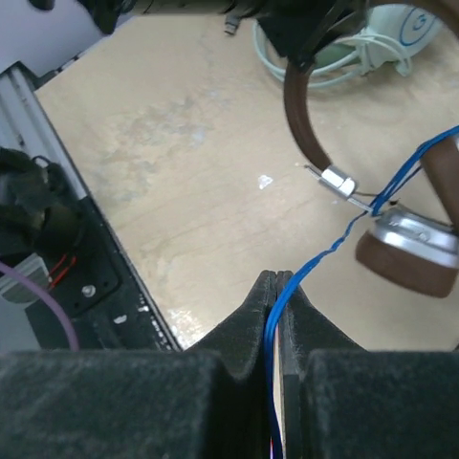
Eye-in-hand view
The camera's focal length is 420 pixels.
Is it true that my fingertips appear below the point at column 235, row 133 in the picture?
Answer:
yes
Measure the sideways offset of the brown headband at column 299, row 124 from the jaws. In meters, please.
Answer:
0.015 to the right
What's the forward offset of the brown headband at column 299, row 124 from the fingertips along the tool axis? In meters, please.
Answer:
0.169
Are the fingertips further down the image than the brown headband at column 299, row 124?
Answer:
yes
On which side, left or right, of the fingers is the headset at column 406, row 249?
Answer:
right
